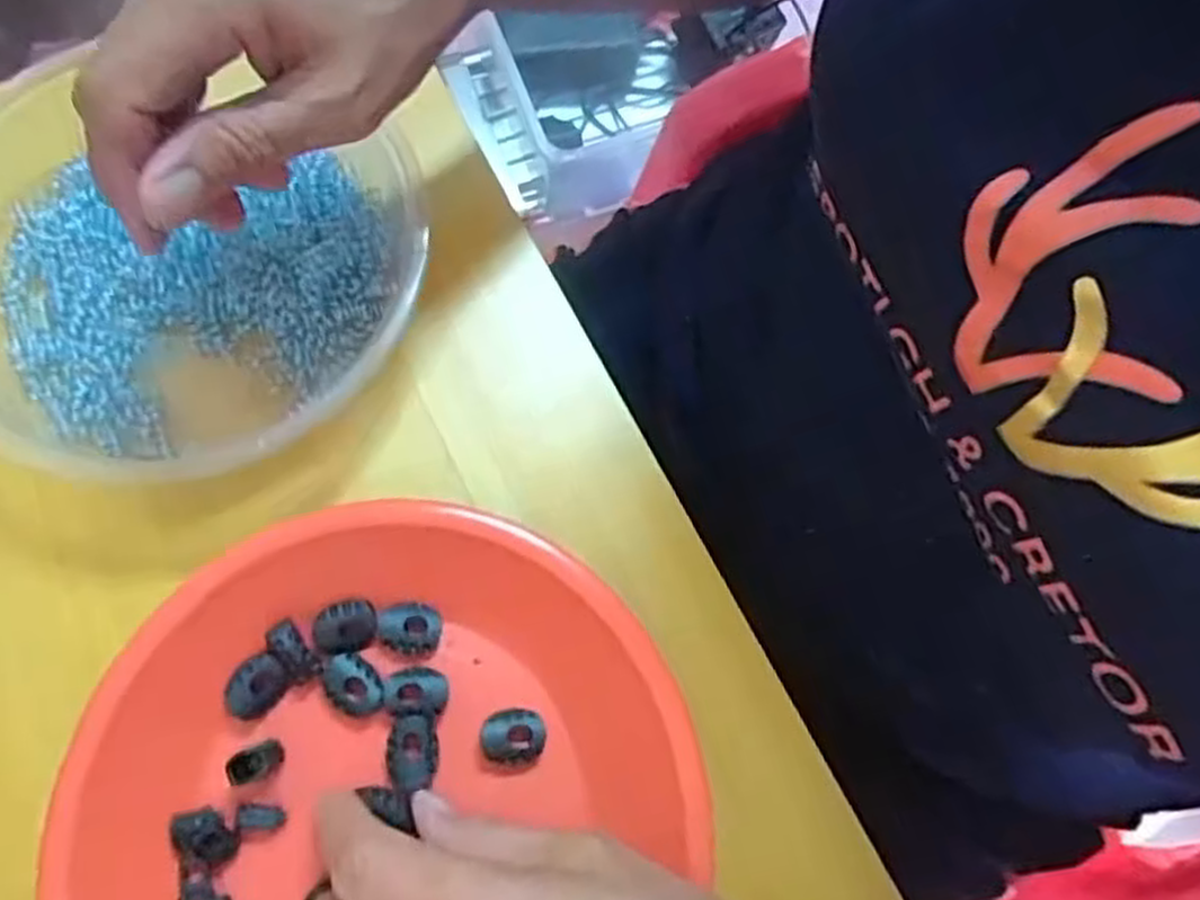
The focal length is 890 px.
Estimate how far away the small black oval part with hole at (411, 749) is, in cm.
29.7
